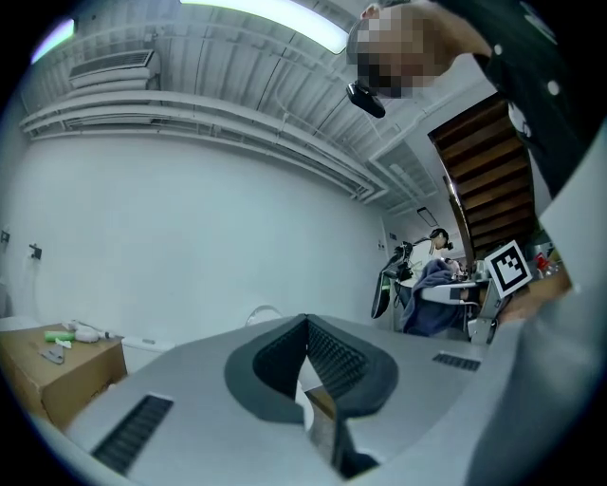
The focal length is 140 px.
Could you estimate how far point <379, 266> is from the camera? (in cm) Around 208.1 cm.
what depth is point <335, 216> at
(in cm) About 183.0 cm.
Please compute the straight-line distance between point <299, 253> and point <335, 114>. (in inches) 62.6 in or so.
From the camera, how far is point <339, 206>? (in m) Roughly 1.933 m.
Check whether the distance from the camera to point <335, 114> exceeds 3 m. no
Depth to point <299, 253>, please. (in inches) Around 55.2 in.
